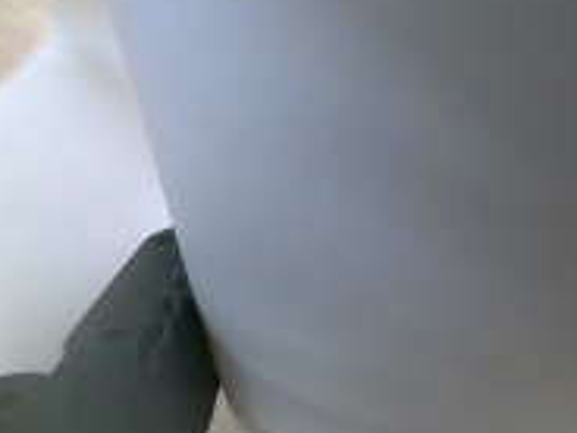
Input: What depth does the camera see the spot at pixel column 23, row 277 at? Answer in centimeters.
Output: 17.1 cm.
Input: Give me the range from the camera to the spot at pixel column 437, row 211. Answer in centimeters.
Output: 4.9 cm.
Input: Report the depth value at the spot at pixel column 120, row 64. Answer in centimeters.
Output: 21.8 cm.
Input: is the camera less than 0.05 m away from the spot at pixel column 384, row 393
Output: No.
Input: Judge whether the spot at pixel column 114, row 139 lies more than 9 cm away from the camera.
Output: Yes.
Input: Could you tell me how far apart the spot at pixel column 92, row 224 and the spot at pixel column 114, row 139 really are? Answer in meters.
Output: 0.031 m.
